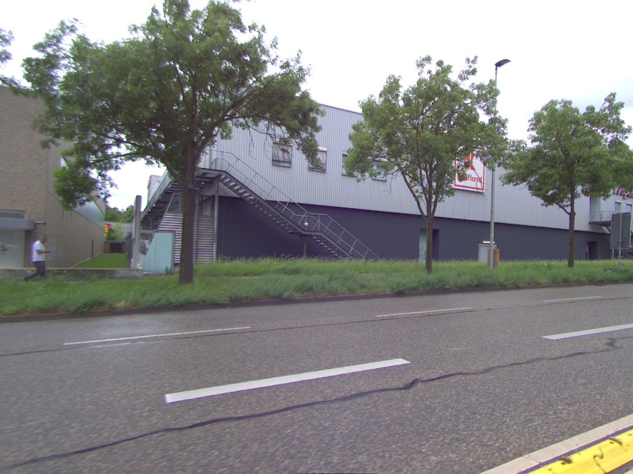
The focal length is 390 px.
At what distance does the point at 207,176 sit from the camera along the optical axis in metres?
24.2

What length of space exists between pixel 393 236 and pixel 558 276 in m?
14.8

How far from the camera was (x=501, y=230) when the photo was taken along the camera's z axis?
36.2 m

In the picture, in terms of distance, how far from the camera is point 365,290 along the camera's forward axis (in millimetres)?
12647

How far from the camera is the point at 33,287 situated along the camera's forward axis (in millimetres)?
10924

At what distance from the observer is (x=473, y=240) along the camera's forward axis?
3466 cm

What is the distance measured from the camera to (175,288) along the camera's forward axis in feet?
36.6

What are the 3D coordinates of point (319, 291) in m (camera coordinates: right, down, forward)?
(0.12, 1.63, 12.21)

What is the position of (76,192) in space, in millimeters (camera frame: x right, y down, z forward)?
(-8541, -1545, 14536)

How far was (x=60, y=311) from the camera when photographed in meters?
9.38

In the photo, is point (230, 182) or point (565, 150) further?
point (230, 182)

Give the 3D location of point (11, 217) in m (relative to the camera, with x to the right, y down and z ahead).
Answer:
(-15.70, -0.99, 21.20)

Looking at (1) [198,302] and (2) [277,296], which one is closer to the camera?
(1) [198,302]

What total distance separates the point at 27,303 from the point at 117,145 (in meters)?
6.64

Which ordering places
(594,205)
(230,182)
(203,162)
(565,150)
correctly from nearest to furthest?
(565,150) < (203,162) < (230,182) < (594,205)

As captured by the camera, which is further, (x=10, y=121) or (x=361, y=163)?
(x=10, y=121)

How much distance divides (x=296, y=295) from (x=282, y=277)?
52.8 inches

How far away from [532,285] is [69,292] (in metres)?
16.0

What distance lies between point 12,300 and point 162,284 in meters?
3.43

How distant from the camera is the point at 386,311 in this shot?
29.8ft

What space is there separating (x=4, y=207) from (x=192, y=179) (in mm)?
16765

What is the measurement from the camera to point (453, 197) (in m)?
33.2

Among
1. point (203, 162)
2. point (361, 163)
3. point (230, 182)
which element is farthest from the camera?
point (230, 182)
